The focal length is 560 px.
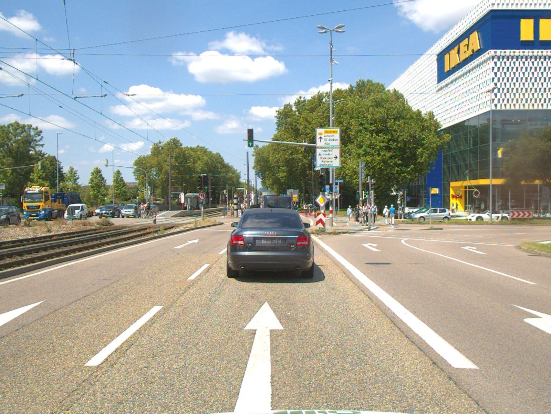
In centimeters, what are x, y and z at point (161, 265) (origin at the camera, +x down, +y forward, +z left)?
(138, 1376, 280)

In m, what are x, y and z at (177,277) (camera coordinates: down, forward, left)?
(1.38, 11.61, 2.03)

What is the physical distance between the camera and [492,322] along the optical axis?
7346mm

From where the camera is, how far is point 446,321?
294 inches

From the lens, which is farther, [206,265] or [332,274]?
[206,265]

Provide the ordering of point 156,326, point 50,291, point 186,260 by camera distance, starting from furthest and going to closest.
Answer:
point 186,260 → point 50,291 → point 156,326

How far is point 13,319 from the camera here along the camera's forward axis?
745 centimetres

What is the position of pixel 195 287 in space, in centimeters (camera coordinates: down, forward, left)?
(139, 1015, 145)

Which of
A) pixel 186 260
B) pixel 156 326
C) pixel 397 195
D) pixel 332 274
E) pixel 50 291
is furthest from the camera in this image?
pixel 397 195

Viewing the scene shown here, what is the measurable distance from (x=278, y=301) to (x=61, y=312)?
3.22 meters

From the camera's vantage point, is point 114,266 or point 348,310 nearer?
point 348,310

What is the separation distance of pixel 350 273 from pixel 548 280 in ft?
13.7

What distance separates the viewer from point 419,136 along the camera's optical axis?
246 ft

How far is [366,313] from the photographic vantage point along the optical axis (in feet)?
26.1

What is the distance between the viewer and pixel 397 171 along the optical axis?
253 ft

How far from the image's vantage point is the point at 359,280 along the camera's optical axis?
37.3ft

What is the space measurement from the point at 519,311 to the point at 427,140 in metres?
69.0

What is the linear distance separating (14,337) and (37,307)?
1917 millimetres

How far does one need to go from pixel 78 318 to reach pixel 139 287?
279 centimetres

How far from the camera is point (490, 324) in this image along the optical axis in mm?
7209

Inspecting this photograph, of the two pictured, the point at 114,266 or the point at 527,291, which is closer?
the point at 527,291

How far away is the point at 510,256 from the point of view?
1775cm

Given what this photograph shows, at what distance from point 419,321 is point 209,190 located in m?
35.0
